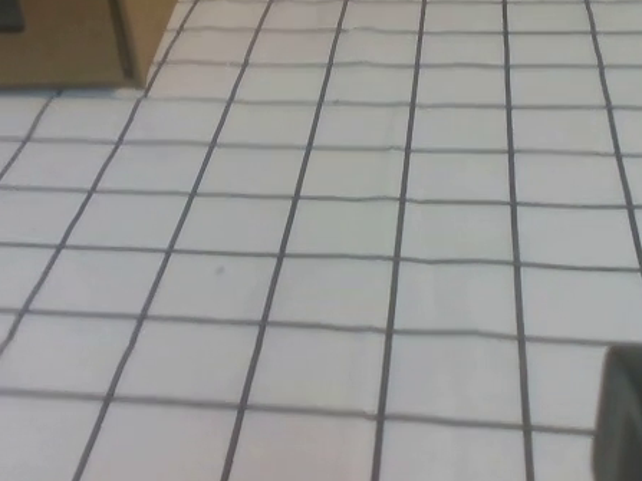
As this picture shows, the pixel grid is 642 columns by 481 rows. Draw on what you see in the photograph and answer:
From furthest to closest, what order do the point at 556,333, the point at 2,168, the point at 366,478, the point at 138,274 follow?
the point at 2,168 → the point at 138,274 → the point at 556,333 → the point at 366,478

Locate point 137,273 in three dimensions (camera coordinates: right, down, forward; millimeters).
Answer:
(-73, 13, 345)

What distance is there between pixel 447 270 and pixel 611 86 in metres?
0.158

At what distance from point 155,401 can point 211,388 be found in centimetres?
1.9

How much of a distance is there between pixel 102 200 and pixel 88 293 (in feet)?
0.194

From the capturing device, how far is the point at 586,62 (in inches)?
17.53

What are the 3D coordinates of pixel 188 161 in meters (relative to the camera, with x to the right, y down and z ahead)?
(-0.061, -0.037, 0.400)

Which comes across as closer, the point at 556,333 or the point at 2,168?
the point at 556,333

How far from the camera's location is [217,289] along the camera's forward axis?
335 mm

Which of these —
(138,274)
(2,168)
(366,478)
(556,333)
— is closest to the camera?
(366,478)

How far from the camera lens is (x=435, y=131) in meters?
0.408

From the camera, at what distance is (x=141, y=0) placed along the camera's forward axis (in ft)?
1.478

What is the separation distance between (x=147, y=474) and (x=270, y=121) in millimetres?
201

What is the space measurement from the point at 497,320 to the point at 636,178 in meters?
0.107

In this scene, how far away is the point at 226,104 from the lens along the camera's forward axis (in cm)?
43.7

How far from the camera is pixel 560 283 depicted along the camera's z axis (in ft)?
1.068

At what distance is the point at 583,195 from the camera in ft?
1.196

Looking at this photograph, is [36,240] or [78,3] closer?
[36,240]

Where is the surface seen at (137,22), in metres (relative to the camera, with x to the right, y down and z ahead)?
(-0.093, -0.111, 0.442)

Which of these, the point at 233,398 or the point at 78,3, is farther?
the point at 78,3

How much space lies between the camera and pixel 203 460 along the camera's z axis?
0.276 meters

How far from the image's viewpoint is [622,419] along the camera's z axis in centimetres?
10.5
